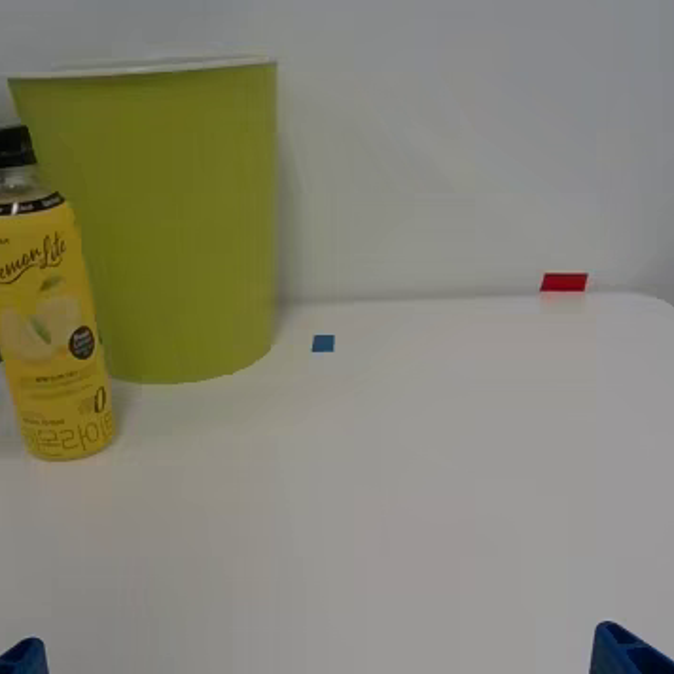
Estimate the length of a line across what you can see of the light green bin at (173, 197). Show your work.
Physical size: about 23.2 cm
Opposite edges: (142, 65), (164, 382)
Size in pixels = sqrt((164 - 142)^2 + (382 - 65)^2) = 318 px
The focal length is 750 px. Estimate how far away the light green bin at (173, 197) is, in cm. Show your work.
Depth = focal length * physical size / size in pixels = 750 * 23.2 / 318 = 54.7 cm
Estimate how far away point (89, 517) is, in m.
0.439
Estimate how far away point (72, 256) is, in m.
0.449
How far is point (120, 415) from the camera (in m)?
0.551
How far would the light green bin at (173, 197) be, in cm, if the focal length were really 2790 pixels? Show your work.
Depth = focal length * physical size / size in pixels = 2790 * 23.2 / 318 = 203.5 cm
